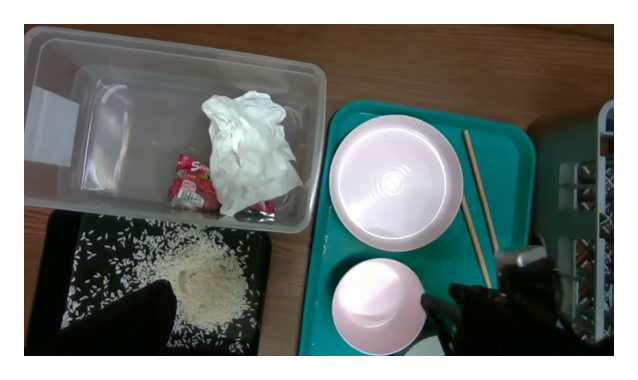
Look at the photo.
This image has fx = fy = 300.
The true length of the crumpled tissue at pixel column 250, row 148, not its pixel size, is 0.140 m.
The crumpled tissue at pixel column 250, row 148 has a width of 0.098 m.
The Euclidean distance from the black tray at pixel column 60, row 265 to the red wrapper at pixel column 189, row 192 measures 0.197 m.
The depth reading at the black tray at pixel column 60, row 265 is 0.384 m.
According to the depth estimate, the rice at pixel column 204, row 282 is 0.396 m from the camera.
